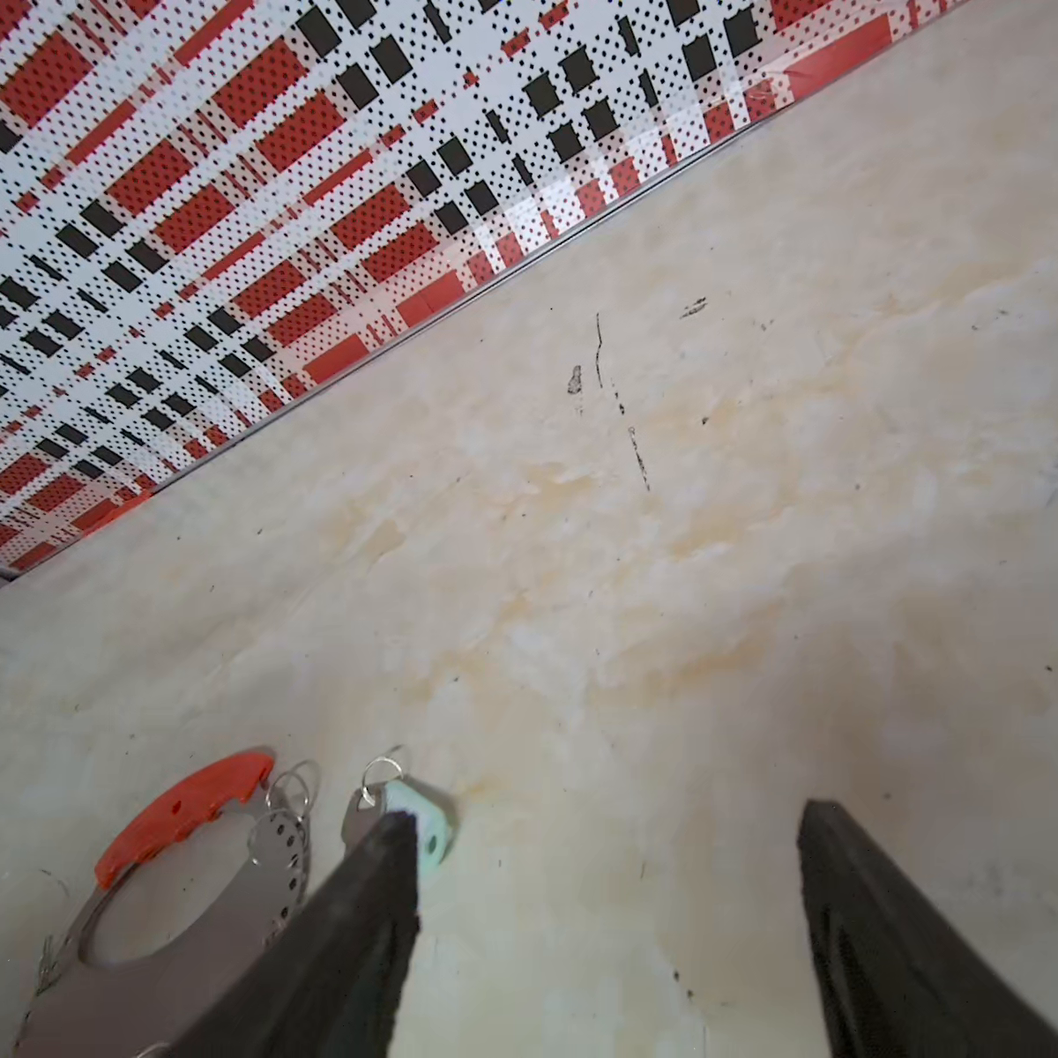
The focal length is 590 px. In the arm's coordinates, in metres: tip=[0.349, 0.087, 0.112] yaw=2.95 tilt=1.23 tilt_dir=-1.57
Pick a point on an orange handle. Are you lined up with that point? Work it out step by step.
Orange handle: pixel (230, 780)
Spot straight below the gripper: (780, 941)
Error right in the image ~ -0.259 m
Error up in the image ~ 0.080 m
Image right, in the arm's axes = (cos(yaw), sin(yaw)) = (cos(2.95), sin(2.95)) = (-0.982, 0.190)
Image up, in the arm's axes = (-sin(yaw), cos(yaw)) = (-0.190, -0.982)
Move = error right * image right + error up * image up = -0.259 * (-0.982, 0.190) + 0.080 * (-0.190, -0.982) = (0.239, -0.128) m
Goal = tip + move = (0.349, 0.087) + (0.239, -0.128) = (0.588, -0.041) m
Distance to move = sqrt(0.239**2 + (-0.128)**2) = 0.271 m
Lined up (within 0.02 m)? 0.271 >= 0.02, so no
